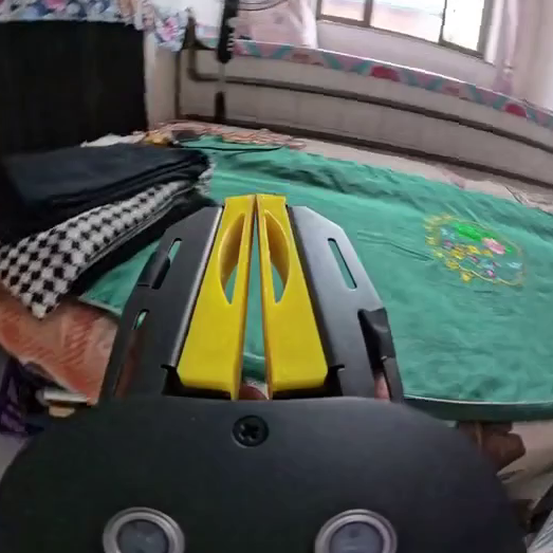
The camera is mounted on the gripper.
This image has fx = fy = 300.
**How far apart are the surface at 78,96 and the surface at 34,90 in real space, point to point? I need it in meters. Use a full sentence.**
Between the surface at 78,96 and the surface at 34,90, the distance is 0.286 m.

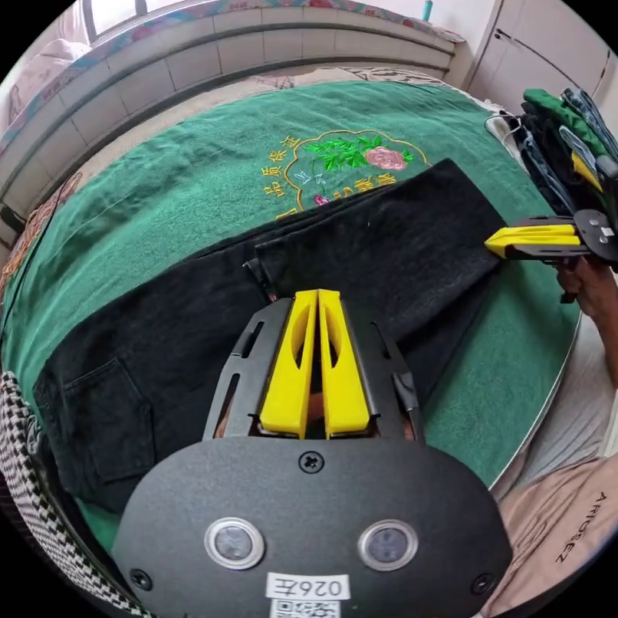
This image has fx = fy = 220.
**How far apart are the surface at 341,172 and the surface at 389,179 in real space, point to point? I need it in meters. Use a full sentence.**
Between the surface at 341,172 and the surface at 389,179, the distance is 0.087 m.

